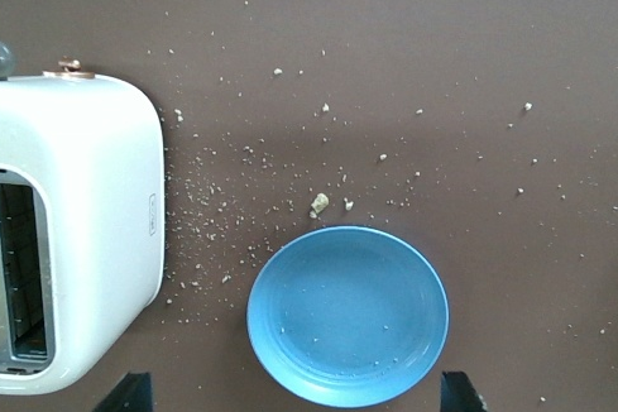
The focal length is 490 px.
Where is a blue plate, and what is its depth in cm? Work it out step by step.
Position in the image: (348, 309)
Opposite edges: (248, 316), (448, 316)
Apparent size = 448 - 248 = 200 px
True size: about 19.7 cm
Distance = focal length * true size / apparent size = 490 * 19.7 / 200 = 48.3 cm
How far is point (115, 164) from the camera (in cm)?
36.1
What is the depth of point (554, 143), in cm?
45.6
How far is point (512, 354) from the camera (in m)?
0.515
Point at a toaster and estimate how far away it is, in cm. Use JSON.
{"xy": [53, 153], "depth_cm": 30.5}
